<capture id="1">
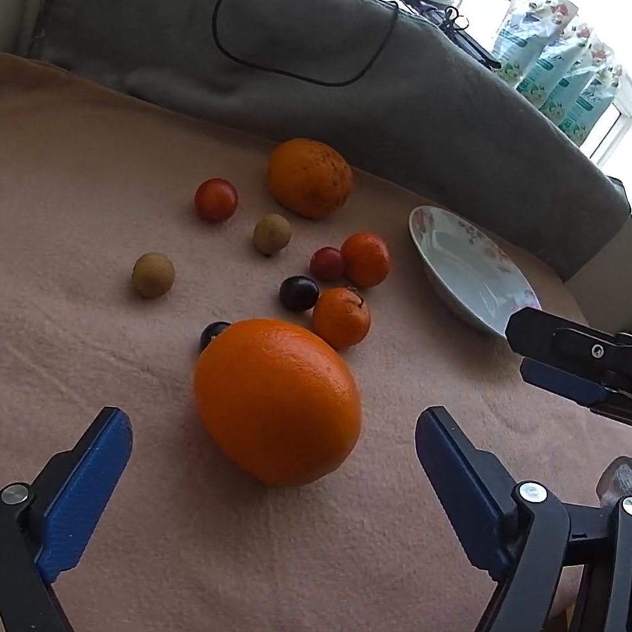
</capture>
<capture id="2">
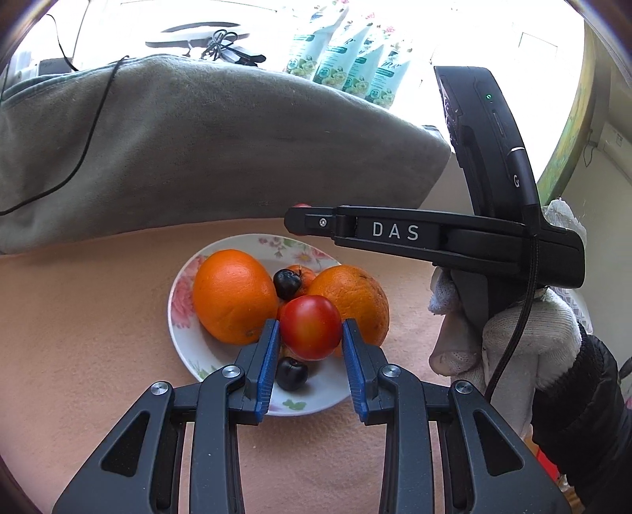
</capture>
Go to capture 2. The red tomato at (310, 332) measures 29 mm across.
